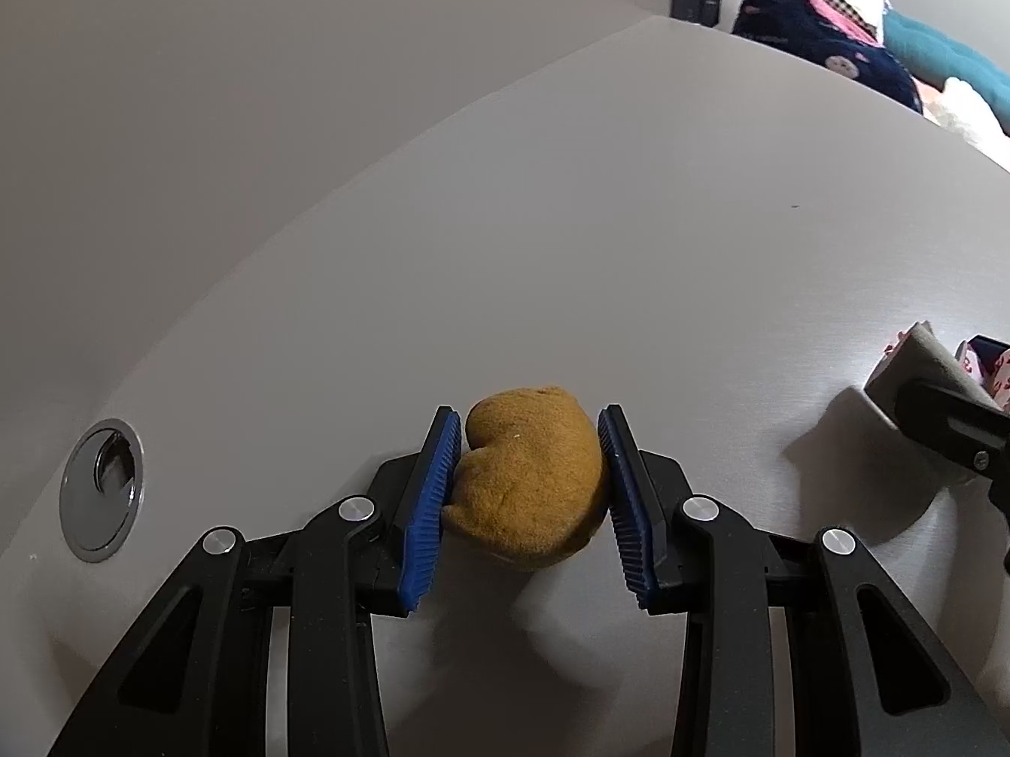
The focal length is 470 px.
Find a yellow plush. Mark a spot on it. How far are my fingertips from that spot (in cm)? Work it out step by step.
Where the fingertips would meet: at (531, 439), depth ≈ 13.1 cm
Yellow plush: at (530, 481), depth ≈ 8.9 cm
Forward = object depth - fingertip depth = 8.9 - 13.1 = -4.2 cm
Right of the fingertips ≈ 0.0 cm
Down from the fingertips ≈ -0.2 cm
Straight-line distance = √(forward² + right² + down²) = √((-4.2)² + 0.0² + (-0.2)²) = 4.2 cm
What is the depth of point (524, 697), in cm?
8.8
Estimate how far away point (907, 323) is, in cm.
15.5
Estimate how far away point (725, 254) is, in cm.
18.1
